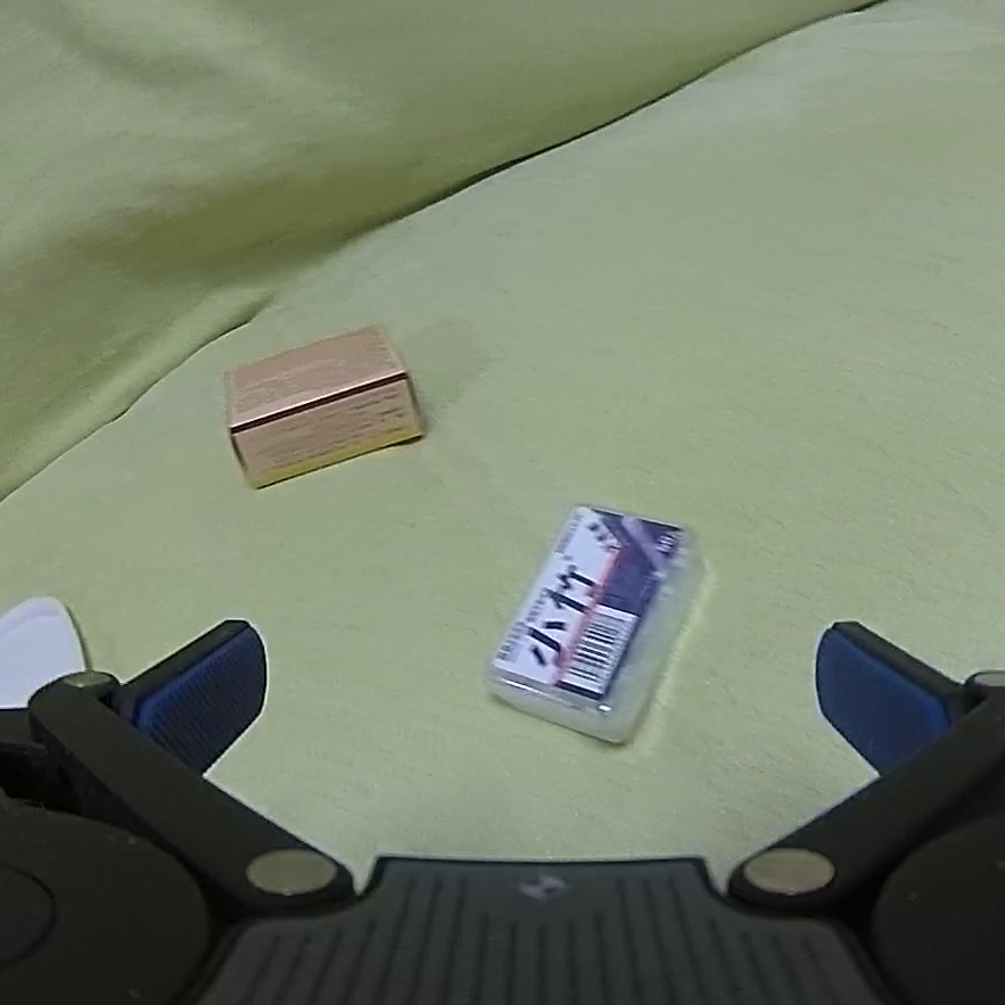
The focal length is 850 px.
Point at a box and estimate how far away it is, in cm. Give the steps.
Location: (334, 400)
Edge pixels: (229, 433), (409, 377)
Apparent span = sqrt((409 - 229)^2 + (433 - 377)^2) = 189 px
Actual span ≈ 10.7 cm
Depth = focal length * actual span / apparent span = 850 * 10.7 / 189 = 48.1 cm
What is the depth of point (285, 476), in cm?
47.2
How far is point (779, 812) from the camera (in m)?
0.26
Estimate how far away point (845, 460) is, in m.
0.35
